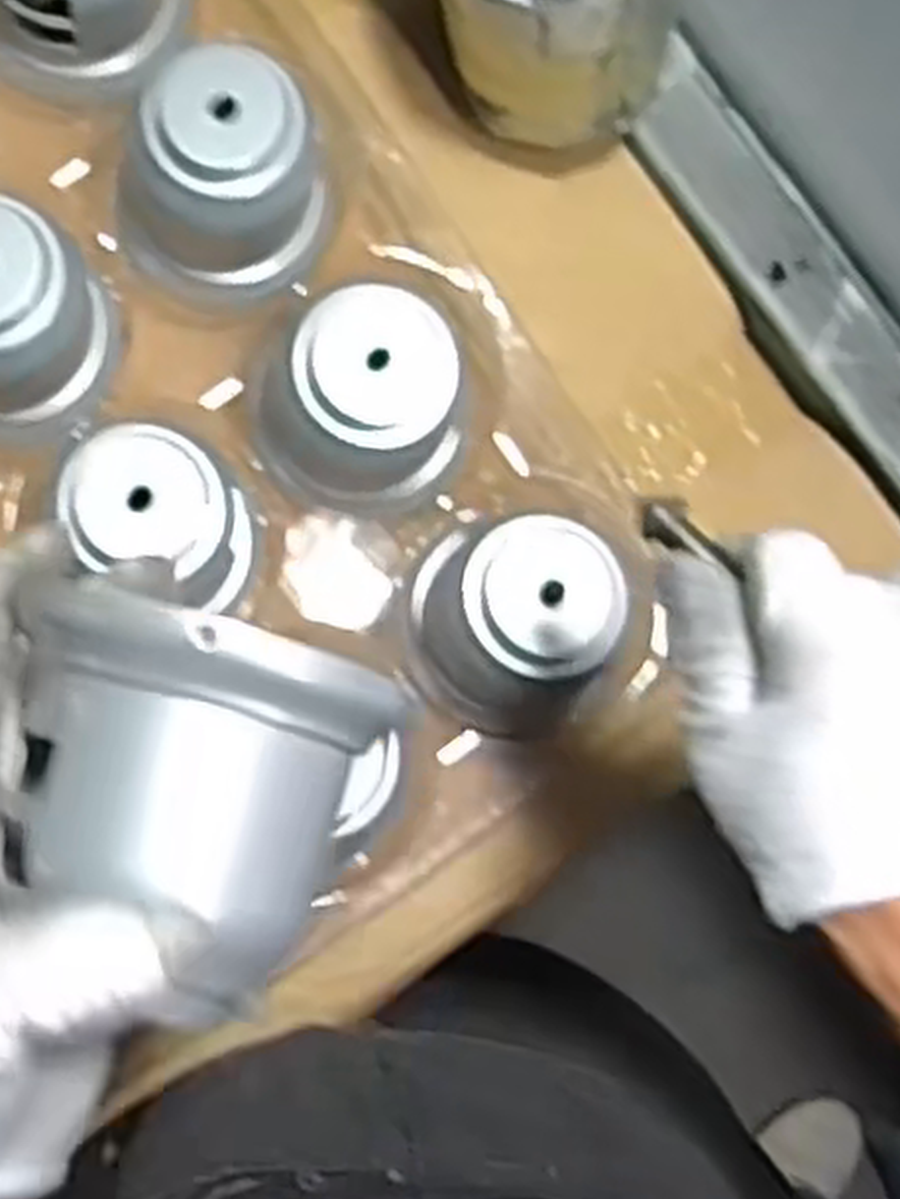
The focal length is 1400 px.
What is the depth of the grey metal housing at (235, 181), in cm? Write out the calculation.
Edges: (221, 41), (223, 289)
Actual size ≈ 9.9 cm
Size in the image = √((223 - 221)² + (289 - 41)²) = 248 px
Distance from the camera = focal length · actual size / size in the image = 1400 · 9.9 / 248 = 55.9 cm
